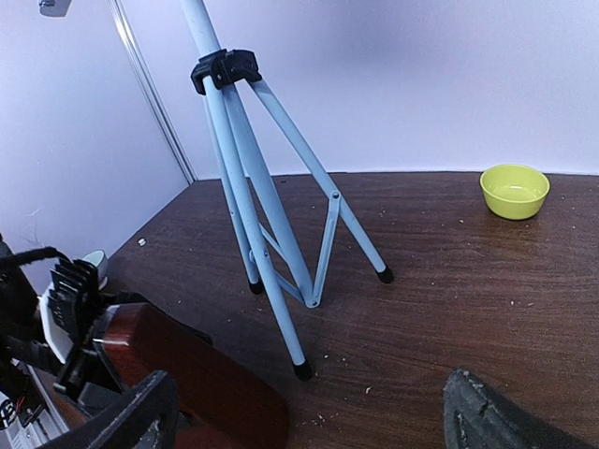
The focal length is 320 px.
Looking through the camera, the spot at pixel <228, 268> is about 534 millimetres away.
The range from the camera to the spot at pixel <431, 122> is 565 millimetres.
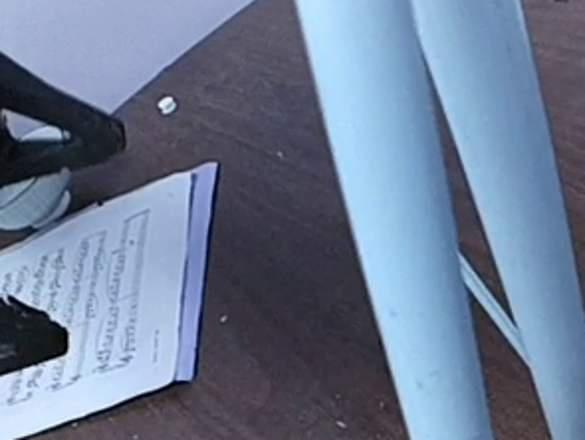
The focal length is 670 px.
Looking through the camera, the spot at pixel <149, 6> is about 758 millimetres away.
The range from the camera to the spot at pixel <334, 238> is 432 millimetres.
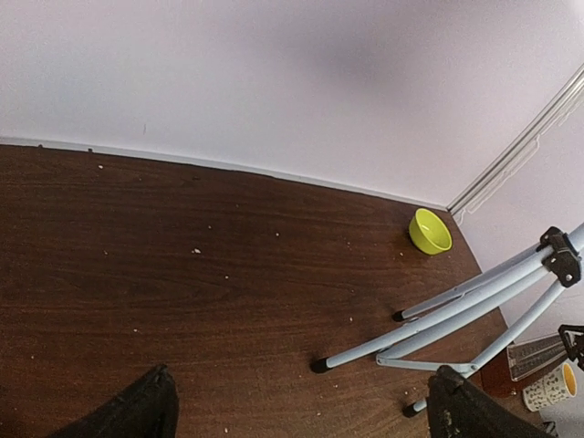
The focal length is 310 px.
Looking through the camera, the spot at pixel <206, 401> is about 297 millimetres away.
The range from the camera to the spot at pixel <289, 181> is 597 millimetres.
